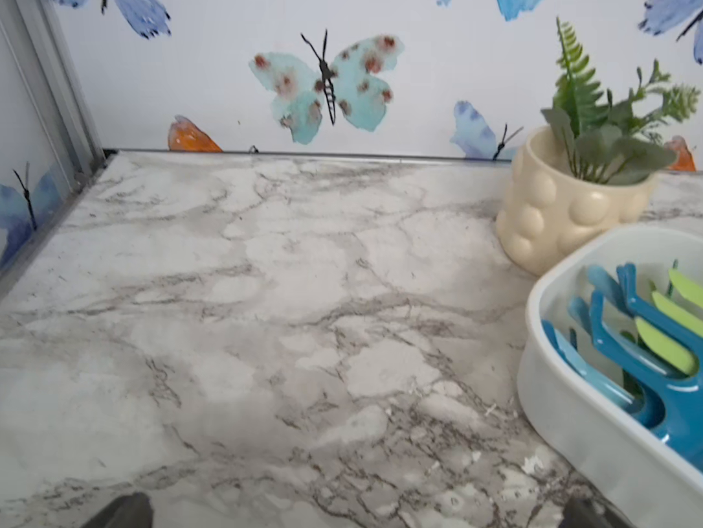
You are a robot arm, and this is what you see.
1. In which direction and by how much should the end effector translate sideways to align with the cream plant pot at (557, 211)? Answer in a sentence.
To be in line with the cream plant pot at (557, 211), the fingertips should slide 141 millimetres to the right.
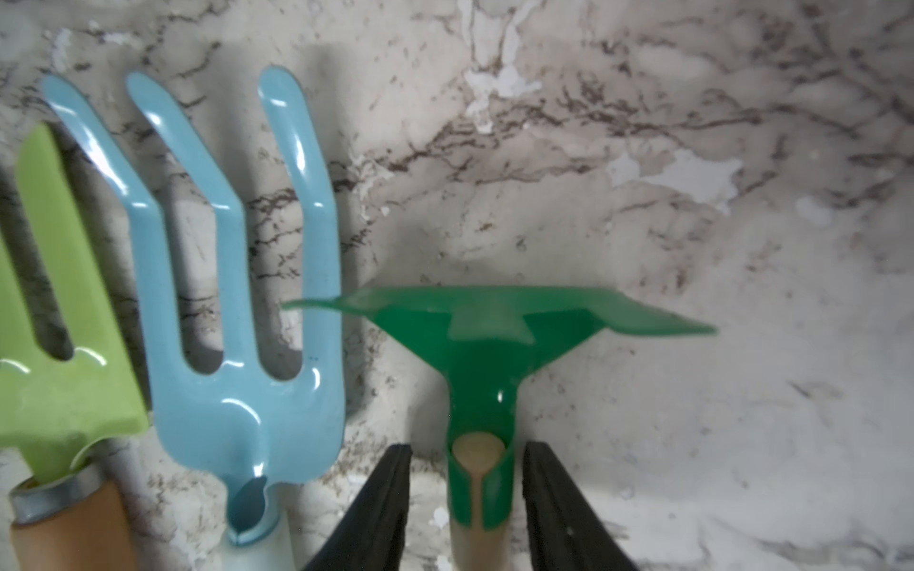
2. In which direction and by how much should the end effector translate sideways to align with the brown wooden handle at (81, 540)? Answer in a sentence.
To be in line with the brown wooden handle at (81, 540), the fingertips should slide 119 millimetres to the left.
